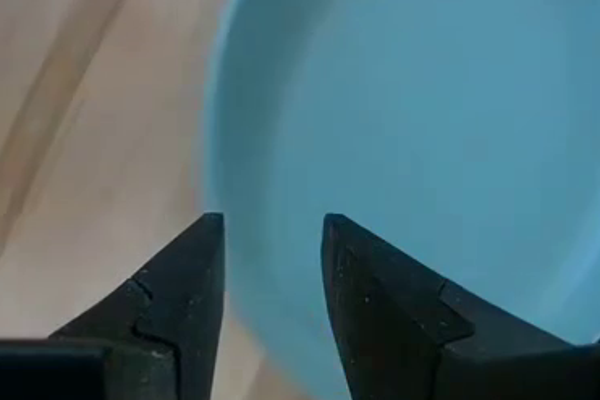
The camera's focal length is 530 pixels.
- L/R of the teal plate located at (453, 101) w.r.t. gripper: right
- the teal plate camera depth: 173 mm
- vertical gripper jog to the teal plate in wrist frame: 11 mm up
